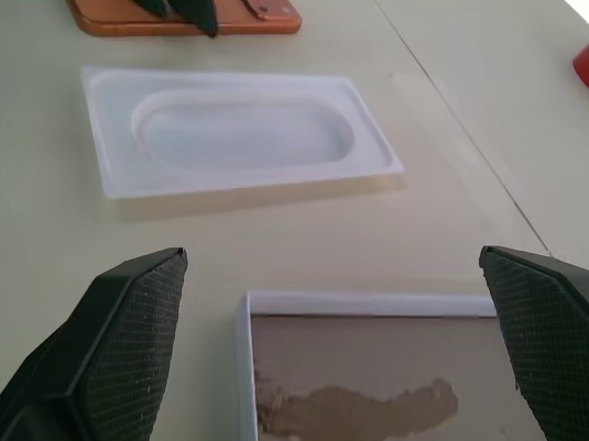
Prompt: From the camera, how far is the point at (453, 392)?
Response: About 20.4 centimeters.

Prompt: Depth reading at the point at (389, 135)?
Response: About 32.2 centimeters.

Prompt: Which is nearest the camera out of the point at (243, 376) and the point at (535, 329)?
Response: The point at (535, 329).

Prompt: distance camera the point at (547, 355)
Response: About 7.5 centimeters.

